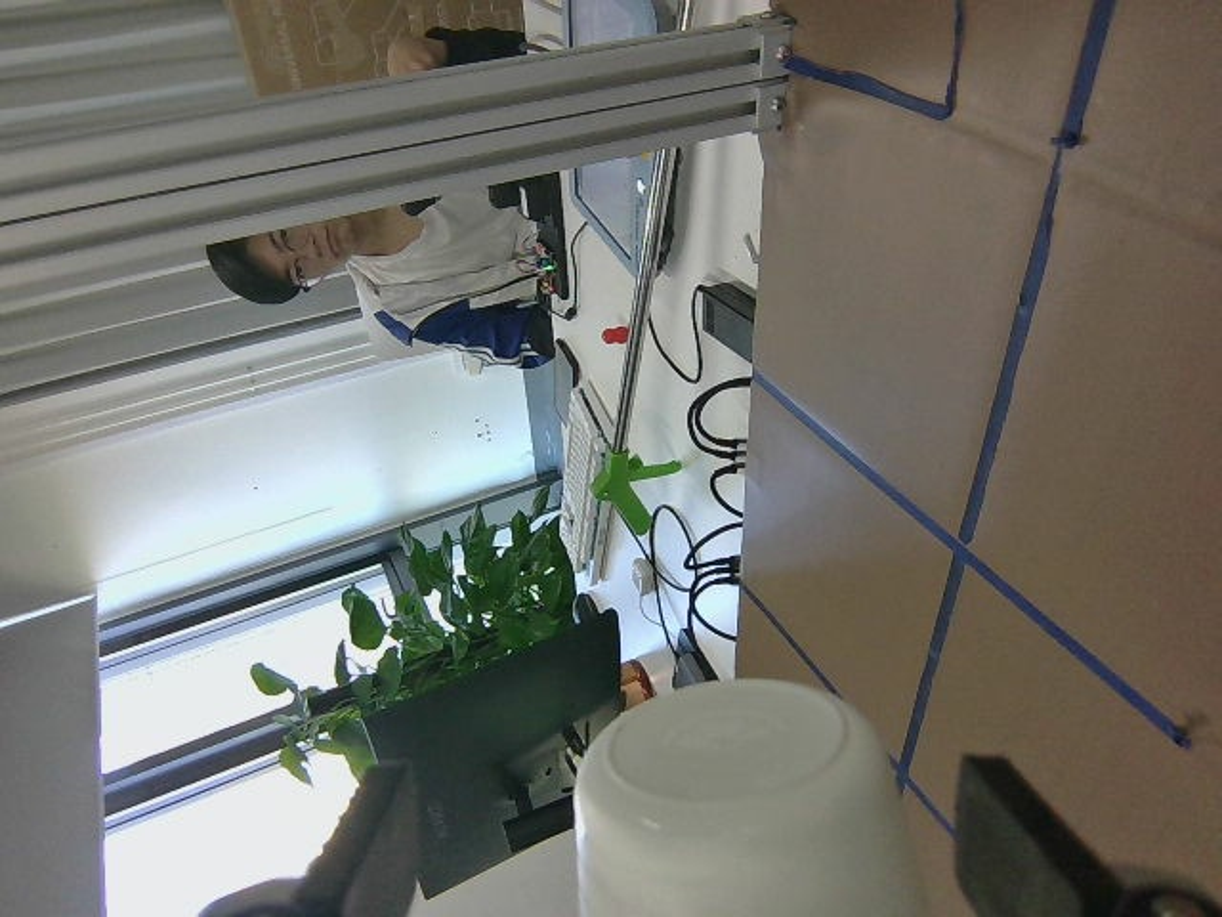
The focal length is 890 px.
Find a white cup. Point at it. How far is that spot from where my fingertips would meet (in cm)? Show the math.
Where the fingertips would meet: at (680, 778), depth ~ 16.0 cm
White cup: at (736, 797), depth ~ 15.0 cm
Ahead = object depth - fingertip depth = 15.0 - 16.0 = -1.0 cm
Right of the fingertips ~ 0.9 cm
Down from the fingertips ~ 0.0 cm
Straight-line distance = sqrt(ahead**2 + right**2 + down**2) = sqrt((-1.0)**2 + 0.9**2 + 0.0**2) = 1.3 cm
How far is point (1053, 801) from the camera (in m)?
0.546
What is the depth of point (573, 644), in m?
1.068
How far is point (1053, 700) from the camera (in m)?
0.518
